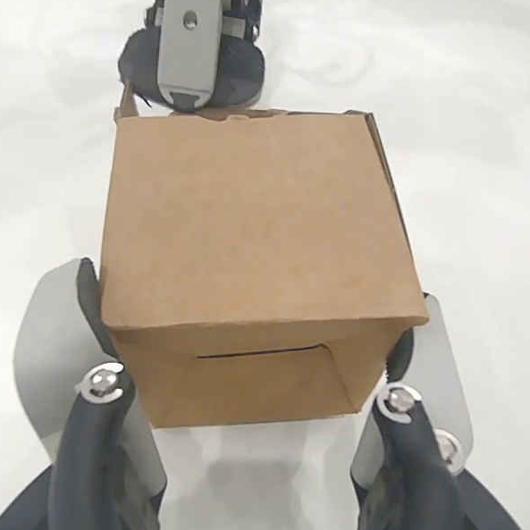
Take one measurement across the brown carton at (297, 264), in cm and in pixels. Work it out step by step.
Actual span: about 7.9 cm
Opposite edges: (101, 275), (413, 259)
Span in pixels = sqrt((413 - 101)^2 + (275 - 259)^2) = 312 px
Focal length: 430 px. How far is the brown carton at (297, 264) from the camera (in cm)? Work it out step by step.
Distance = focal length * actual span / span in pixels = 430 * 7.9 / 312 = 10.9 cm
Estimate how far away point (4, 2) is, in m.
0.313
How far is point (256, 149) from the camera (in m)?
0.128
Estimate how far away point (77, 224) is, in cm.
21.4
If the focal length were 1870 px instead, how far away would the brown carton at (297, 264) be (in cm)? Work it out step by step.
Distance = focal length * actual span / span in pixels = 1870 * 7.9 / 312 = 47.3 cm
